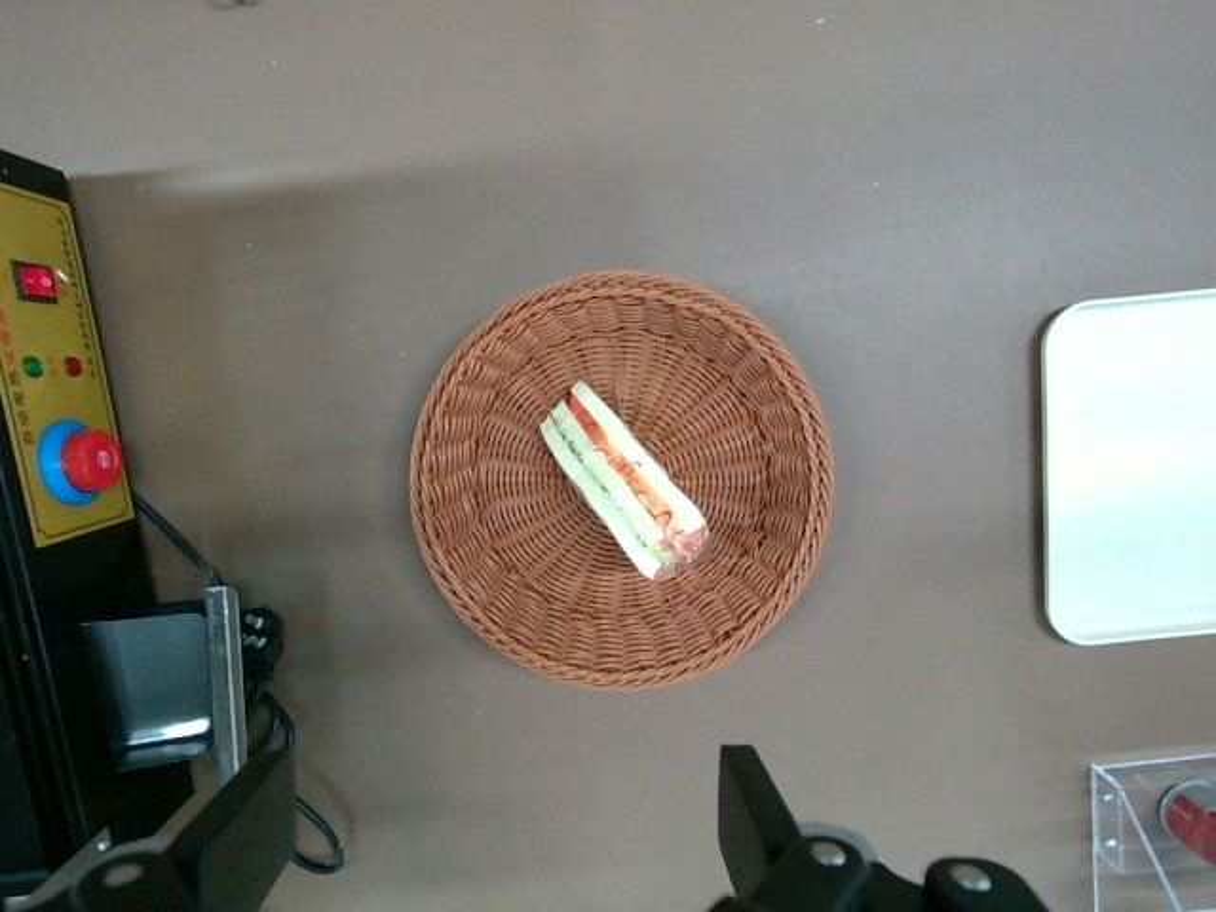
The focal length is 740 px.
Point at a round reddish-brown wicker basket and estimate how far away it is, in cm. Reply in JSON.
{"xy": [498, 572], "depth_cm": 55.6}
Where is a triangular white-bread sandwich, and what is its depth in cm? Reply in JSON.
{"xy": [626, 481], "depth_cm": 47.5}
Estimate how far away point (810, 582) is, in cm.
57.5
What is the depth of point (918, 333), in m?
0.551
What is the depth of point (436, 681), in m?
0.586
